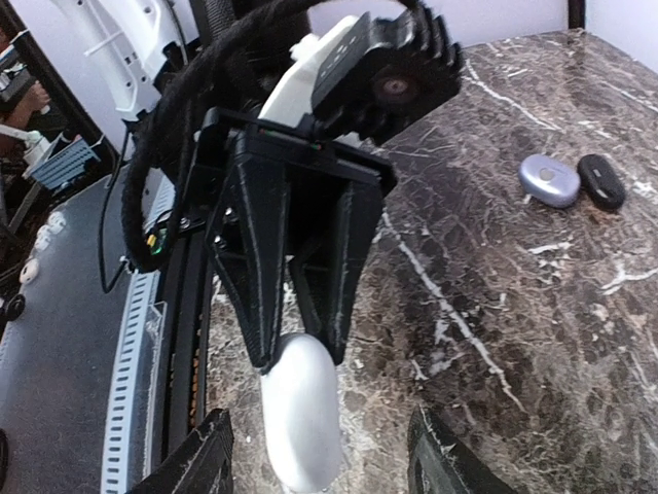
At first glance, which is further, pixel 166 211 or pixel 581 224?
pixel 166 211

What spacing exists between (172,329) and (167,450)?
0.125m

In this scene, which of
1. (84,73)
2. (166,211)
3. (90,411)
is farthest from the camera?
(84,73)

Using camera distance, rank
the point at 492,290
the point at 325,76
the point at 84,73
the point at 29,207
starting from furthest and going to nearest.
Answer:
the point at 29,207
the point at 84,73
the point at 492,290
the point at 325,76

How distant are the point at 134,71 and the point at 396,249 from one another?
0.328 metres

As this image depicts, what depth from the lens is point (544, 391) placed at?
0.633 ft

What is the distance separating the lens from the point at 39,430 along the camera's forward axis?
301 mm

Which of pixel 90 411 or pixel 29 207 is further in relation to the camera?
pixel 29 207

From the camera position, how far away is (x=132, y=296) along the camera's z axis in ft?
1.257

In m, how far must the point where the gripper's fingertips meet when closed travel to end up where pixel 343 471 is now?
0.153

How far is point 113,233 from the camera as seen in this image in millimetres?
496

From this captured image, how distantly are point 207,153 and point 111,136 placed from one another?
0.621m

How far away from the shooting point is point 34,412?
1.056 feet

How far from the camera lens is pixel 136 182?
0.300ft

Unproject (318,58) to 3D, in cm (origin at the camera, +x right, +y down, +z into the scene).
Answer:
(0.0, -7.2, 12.0)

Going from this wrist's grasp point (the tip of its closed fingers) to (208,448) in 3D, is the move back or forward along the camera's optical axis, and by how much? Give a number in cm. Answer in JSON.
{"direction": "back", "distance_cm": 2.1}

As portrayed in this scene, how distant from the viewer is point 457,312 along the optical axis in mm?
253

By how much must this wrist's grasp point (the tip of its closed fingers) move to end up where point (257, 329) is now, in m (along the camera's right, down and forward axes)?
(-0.023, -0.022, 0.031)

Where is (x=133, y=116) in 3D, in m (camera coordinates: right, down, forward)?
(-0.208, -0.146, 0.339)

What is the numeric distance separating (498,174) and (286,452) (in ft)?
1.049

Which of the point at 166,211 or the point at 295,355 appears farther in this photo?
the point at 166,211

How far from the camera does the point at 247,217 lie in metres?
0.130

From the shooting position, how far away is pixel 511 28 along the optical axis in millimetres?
531

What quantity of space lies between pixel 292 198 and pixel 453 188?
0.733 feet

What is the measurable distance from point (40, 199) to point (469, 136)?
3.991 m

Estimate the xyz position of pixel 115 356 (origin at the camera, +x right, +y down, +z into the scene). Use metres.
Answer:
(-0.226, 0.120, 0.334)

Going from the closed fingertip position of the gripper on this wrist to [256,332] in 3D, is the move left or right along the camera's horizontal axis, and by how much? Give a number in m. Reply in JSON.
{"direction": "left", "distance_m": 0.023}
